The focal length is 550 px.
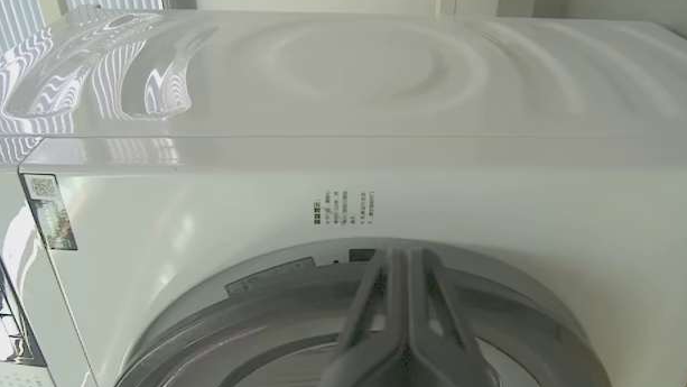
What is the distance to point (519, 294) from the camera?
43.0 centimetres

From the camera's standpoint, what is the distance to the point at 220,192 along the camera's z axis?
42.0 cm

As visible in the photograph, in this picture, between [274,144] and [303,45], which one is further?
[303,45]

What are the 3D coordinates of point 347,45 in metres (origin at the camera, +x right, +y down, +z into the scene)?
(0.004, -0.177, 0.667)

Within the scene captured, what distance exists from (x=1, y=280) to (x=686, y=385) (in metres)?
0.67

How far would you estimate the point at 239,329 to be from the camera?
0.44 m

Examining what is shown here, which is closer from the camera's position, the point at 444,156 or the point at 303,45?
the point at 444,156

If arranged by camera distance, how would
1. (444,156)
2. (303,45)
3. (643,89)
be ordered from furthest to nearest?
(303,45) > (643,89) > (444,156)

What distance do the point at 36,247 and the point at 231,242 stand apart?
17.4cm

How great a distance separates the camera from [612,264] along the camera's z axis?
18.40 inches

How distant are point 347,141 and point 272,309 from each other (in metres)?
0.14

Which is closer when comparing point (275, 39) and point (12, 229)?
point (12, 229)

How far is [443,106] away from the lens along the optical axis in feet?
1.69

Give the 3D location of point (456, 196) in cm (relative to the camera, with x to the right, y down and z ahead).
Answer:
(8.7, 0.2, 42.7)

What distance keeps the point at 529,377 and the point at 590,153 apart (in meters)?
0.21

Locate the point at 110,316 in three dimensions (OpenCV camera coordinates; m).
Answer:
(-0.208, 0.110, 0.503)

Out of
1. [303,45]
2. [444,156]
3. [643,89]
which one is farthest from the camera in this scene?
[303,45]

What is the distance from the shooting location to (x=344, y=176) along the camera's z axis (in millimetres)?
416

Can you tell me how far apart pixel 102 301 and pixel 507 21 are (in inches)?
24.99

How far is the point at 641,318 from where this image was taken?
1.644ft

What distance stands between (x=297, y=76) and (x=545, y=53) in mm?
311

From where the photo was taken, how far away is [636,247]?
45.9cm

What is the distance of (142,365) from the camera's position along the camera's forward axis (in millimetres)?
467
